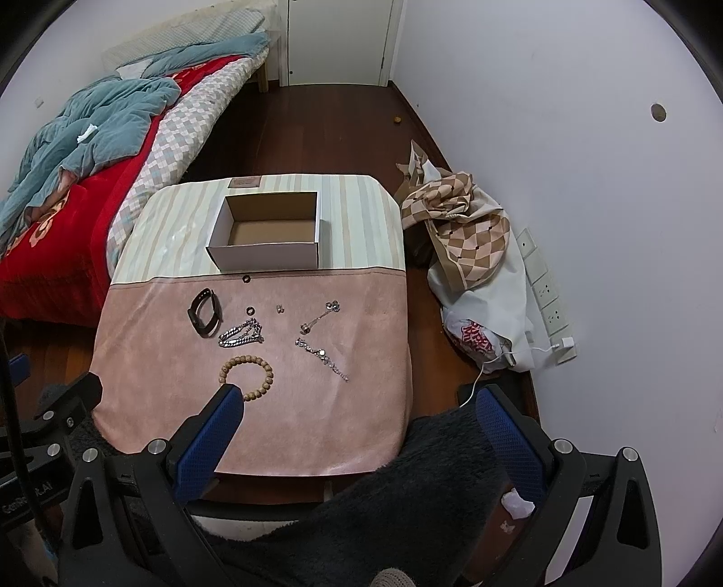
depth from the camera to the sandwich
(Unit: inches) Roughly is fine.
I can't tell, because I don't see any sandwich.

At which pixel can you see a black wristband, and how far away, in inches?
(204, 313), 16 inches

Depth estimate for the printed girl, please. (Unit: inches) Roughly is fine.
I can't answer that: there isn't a printed girl in the photo.

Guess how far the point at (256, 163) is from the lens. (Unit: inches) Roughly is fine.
49 inches.

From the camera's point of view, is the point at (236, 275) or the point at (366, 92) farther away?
The point at (366, 92).

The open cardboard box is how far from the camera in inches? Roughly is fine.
17 inches.

